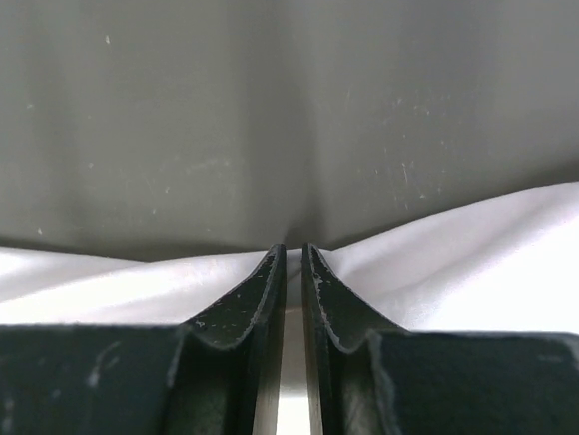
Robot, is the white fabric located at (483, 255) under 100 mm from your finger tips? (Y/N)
Y
